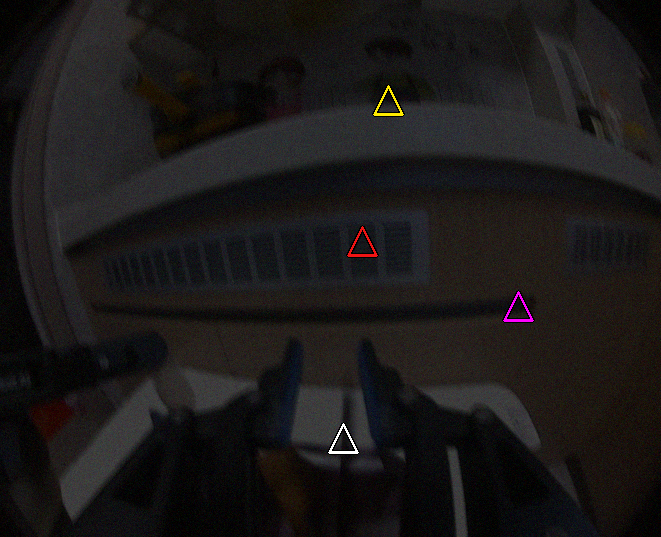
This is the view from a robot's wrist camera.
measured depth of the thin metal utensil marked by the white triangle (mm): 249
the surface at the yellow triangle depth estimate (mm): 658
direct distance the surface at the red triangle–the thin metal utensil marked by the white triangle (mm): 222
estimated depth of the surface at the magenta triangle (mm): 258
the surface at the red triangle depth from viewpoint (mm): 265
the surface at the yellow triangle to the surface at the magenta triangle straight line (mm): 737
